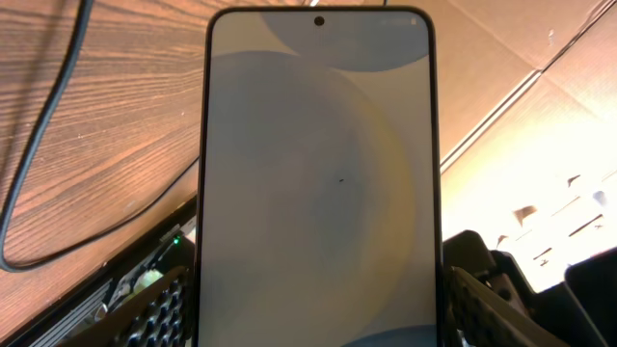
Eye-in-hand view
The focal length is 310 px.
Operator: What depth does the camera see the spot at (250,187) at?
A) 37.6 cm B) 15.2 cm C) 23.9 cm D) 9.7 cm
Robot: D
Operator: Please tell me the depth of the spot at (201,38) as seen from the camera.
A) 35.0 cm B) 24.7 cm
Robot: B
Operator: how far away is the spot at (335,64) from the camera in this shot
A) 9.9 cm B) 14.3 cm
Robot: A
Operator: Of the spot at (204,27) and the spot at (214,240), which is a longer way from the camera?
A) the spot at (204,27) B) the spot at (214,240)
Robot: A
